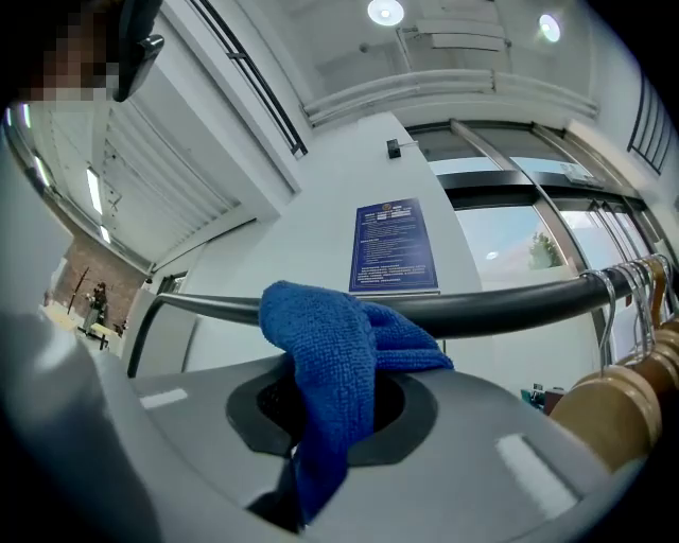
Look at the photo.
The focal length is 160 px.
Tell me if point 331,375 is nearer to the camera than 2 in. no
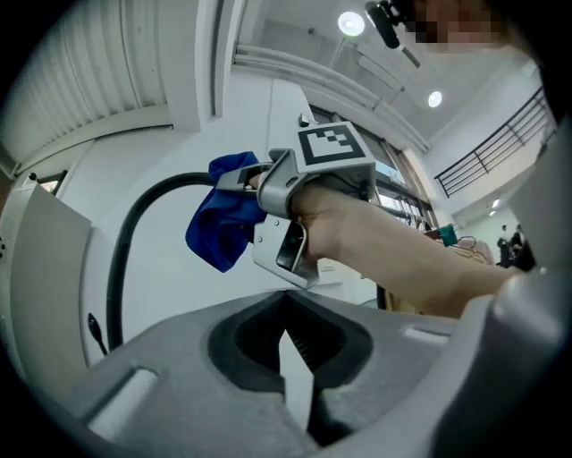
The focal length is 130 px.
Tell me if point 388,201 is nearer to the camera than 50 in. no
